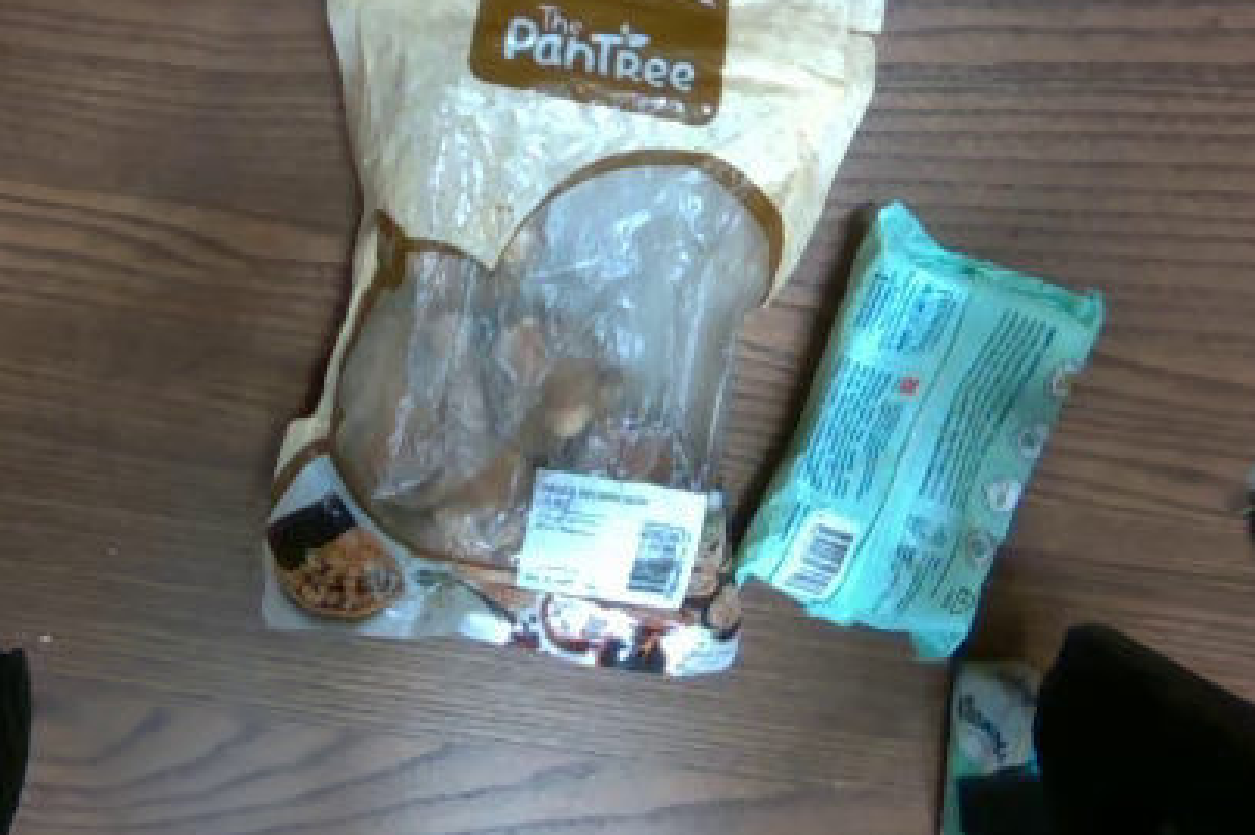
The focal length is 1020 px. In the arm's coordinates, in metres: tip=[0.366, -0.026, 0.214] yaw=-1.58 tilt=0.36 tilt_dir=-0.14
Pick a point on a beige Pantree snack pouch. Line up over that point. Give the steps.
Beige Pantree snack pouch: at (608, 66)
Going straight down, the gripper lands at: (463, 371)
Error right in the picture ~ 0.039 m
Error up in the picture ~ 0.085 m
Picture right, in the arm's axes = (cos(yaw), sin(yaw)) = (cos(-1.58), sin(-1.58)) = (-0.009, -1.000)
Picture up, in the arm's axes = (-sin(yaw), cos(yaw)) = (1.000, -0.009)
Move = error right * picture right + error up * picture up = 0.039 * (-0.009, -1.000) + 0.085 * (1.000, -0.009) = (0.085, -0.040) m
Target = tip + move = (0.366, -0.026) + (0.085, -0.040) = (0.451, -0.066) m
Distance to move = sqrt(0.085**2 + (-0.040)**2) = 0.094 m
Lined up before the move (within 0.02 m)? 0.094 >= 0.02, so no
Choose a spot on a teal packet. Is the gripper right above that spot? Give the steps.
Teal packet: at (963, 341)
Going straight down, the gripper lands at: (463, 371)
Error right in the picture ~ 0.144 m
Error up in the picture ~ 0.009 m
Picture right, in the arm's axes = (cos(yaw), sin(yaw)) = (cos(-1.58), sin(-1.58)) = (-0.009, -1.000)
Picture up, in the arm's axes = (-sin(yaw), cos(yaw)) = (1.000, -0.009)
Move = error right * picture right + error up * picture up = 0.144 * (-0.009, -1.000) + 0.009 * (1.000, -0.009) = (0.008, -0.144) m
Target = tip + move = (0.366, -0.026) + (0.008, -0.144) = (0.374, -0.170) m
Distance to move = sqrt(0.008**2 + (-0.144)**2) = 0.144 m
Lined up (within 0.02 m)? 0.144 >= 0.02, so no
